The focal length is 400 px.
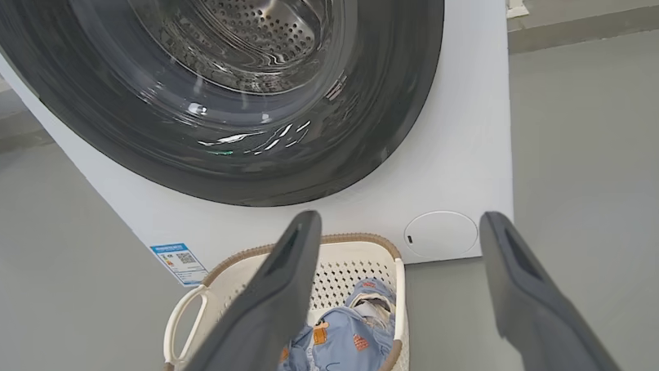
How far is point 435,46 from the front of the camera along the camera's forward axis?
0.341 m

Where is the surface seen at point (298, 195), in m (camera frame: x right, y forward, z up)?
(-0.037, 0.498, -0.013)

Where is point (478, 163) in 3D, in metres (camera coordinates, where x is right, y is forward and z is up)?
(0.180, 0.473, 0.026)

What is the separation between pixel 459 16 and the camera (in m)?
0.362

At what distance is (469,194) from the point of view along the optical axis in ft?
1.667

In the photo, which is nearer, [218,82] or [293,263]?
[293,263]

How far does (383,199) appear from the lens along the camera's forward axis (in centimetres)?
53.5

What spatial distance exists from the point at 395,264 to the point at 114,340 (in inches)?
20.55

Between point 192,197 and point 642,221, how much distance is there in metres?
0.658

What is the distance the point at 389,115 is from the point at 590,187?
455mm

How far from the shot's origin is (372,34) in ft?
1.204

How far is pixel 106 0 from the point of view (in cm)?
44.6

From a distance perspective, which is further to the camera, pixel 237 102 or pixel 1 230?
pixel 1 230

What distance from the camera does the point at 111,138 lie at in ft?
1.643

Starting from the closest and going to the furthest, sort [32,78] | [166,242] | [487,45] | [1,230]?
[487,45], [32,78], [166,242], [1,230]

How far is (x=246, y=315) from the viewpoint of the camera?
7.6cm

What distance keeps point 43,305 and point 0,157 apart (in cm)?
107.8

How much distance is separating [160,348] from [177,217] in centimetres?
22.5

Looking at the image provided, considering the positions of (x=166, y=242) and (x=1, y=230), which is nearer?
(x=166, y=242)

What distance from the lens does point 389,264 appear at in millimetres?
530

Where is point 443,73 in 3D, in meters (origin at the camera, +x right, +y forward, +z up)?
(0.116, 0.402, 0.116)

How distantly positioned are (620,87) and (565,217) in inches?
17.21

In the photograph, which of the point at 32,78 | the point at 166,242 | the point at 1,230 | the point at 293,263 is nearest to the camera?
the point at 293,263
